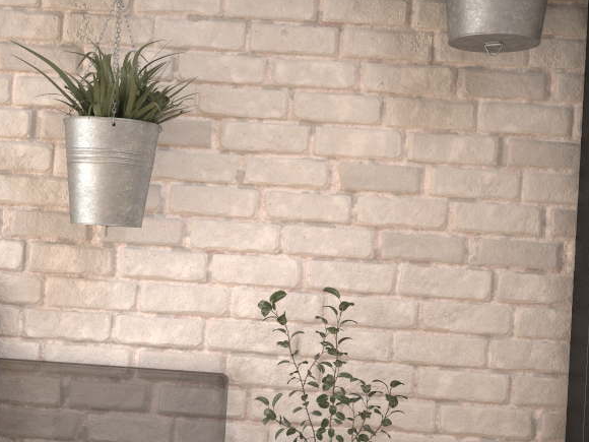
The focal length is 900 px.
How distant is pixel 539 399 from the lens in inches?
77.0

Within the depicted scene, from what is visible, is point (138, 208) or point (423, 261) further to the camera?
point (423, 261)

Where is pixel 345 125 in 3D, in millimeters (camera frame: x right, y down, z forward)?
(108, -204, 1940)

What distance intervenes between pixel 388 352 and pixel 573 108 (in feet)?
2.12

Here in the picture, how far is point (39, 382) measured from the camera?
1.88 m

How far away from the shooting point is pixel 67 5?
6.25 ft

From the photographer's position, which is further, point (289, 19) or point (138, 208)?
point (289, 19)

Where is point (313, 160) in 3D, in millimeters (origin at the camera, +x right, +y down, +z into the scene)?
(39, -130, 1934)

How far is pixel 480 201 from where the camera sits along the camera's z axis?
1955 mm

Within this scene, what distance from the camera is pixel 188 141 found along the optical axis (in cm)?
192

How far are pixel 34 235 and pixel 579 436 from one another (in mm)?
1199

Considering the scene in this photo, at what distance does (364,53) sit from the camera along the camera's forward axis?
6.37 feet

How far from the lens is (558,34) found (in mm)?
1967

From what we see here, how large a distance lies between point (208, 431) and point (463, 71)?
934mm

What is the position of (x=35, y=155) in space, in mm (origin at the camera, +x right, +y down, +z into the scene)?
(-559, -140, 1898)

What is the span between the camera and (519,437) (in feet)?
6.41

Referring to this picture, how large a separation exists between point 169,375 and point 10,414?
347mm

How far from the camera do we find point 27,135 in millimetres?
1898

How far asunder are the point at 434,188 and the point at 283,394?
1.78ft

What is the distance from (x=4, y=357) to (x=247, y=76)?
2.62 feet
